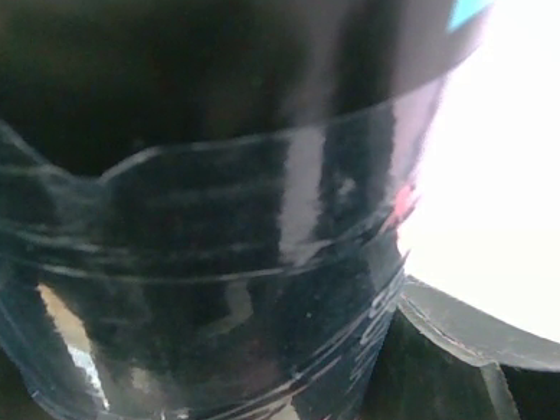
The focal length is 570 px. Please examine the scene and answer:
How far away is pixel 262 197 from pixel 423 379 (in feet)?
0.148

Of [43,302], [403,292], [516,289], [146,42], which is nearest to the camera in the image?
[146,42]

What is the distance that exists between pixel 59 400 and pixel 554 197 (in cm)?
79.0

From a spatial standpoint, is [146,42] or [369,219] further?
[369,219]

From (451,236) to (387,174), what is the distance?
0.862m

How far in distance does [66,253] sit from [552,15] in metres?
0.735

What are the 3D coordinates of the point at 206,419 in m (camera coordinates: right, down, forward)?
(-0.011, 0.031, 0.084)

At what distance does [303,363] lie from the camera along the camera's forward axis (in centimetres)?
8.1

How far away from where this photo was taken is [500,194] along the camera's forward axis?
81.2 centimetres

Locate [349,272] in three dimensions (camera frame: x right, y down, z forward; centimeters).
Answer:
(0.8, 0.8, 7.2)

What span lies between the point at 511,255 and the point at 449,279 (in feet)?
0.375

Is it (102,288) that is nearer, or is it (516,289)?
(102,288)

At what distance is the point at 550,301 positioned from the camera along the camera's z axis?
845 mm

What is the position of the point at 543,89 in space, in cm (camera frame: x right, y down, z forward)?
(32.0, -14.8, 71.5)

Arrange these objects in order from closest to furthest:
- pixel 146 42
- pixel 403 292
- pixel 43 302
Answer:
pixel 146 42 < pixel 43 302 < pixel 403 292

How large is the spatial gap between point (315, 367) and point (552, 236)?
0.800 meters

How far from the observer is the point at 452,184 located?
0.847m

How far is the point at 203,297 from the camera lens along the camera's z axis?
0.064 meters

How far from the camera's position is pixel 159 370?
0.073 m

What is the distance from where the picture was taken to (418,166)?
69 mm

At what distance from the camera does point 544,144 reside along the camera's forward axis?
0.745m

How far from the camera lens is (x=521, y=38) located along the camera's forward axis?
2.297 ft

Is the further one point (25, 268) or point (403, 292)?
point (403, 292)
